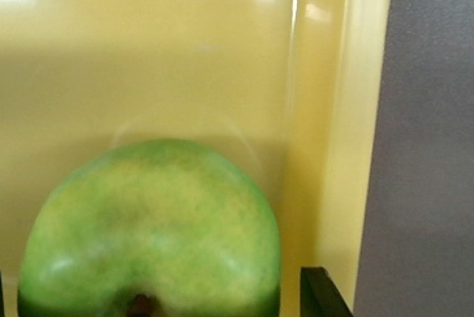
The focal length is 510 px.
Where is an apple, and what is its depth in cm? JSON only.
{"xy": [149, 294], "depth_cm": 12.8}
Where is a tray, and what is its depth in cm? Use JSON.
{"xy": [4, 1], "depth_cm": 18.6}
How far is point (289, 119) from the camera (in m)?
0.18
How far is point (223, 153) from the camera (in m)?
0.19
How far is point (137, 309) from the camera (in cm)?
12.9
